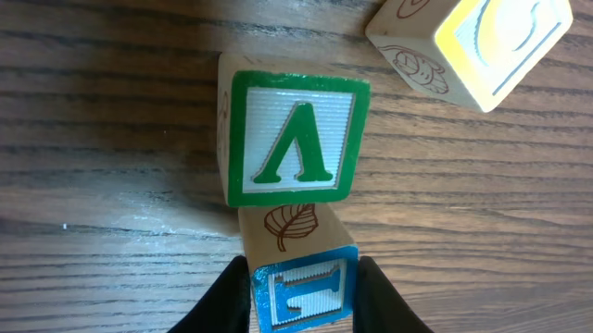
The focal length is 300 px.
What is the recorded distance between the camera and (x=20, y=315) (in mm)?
95

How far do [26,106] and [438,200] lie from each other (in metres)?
0.14

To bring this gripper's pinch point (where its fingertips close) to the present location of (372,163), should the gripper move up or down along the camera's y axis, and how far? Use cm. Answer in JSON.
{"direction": "up", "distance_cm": 3.5}

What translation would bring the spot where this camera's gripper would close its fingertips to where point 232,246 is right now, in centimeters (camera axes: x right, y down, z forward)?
(-2.3, -0.5, 1.2)

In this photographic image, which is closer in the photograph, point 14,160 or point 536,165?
point 14,160

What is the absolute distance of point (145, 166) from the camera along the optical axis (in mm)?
87

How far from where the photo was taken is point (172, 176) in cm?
9.0

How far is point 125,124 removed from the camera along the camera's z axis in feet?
0.26

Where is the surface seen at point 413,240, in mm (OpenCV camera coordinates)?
(52, 33, 136)

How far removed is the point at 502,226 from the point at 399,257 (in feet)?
0.20

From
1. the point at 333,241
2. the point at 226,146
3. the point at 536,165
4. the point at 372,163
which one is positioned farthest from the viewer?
the point at 536,165

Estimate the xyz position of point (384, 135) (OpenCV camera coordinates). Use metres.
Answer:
(0.031, -0.011, 0.107)

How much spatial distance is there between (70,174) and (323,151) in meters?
0.07

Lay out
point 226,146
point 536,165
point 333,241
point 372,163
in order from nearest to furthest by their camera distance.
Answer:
point 226,146, point 333,241, point 372,163, point 536,165

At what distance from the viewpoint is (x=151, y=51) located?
75 millimetres

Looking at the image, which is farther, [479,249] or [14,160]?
[479,249]

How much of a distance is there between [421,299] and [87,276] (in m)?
0.15

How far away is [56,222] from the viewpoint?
8.6cm

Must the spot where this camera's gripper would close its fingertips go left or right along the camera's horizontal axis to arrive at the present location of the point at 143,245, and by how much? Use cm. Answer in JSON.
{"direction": "left", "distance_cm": 4.9}

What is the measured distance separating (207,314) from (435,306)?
0.487ft

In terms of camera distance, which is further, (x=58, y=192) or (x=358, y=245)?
(x=358, y=245)

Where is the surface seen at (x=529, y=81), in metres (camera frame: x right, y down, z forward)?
(0.091, -0.034, 0.117)

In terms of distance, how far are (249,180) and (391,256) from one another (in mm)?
97

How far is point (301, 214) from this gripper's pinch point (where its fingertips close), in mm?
19

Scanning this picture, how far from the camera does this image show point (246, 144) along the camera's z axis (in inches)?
2.38

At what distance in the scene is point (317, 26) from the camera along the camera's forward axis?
0.09 meters

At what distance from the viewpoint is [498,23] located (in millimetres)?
67
